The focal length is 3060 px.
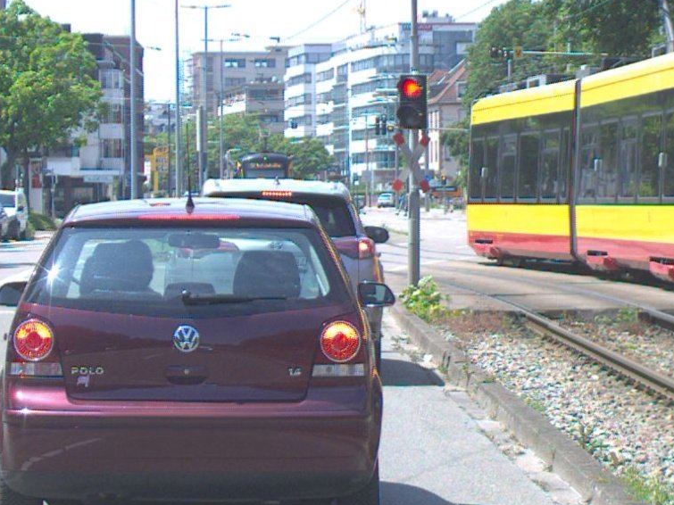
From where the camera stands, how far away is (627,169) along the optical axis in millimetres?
47972

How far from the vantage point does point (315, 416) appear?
479 inches

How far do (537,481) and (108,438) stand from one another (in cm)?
465

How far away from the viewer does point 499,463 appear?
1735 centimetres

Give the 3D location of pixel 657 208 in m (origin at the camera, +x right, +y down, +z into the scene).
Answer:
(4.71, -0.65, 45.12)

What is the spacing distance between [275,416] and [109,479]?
717mm

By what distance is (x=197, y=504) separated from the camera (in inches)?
480

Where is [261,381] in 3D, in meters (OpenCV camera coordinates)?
(-0.30, 0.51, 12.17)

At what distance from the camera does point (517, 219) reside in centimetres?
5928

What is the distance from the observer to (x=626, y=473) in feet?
51.1

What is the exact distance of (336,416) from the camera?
12.2m

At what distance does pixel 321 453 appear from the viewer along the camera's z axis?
12208mm

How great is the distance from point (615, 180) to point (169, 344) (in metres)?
39.0

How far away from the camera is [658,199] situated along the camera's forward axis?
44734 millimetres

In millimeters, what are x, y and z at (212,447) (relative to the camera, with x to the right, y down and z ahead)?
(-489, 766, 12104)
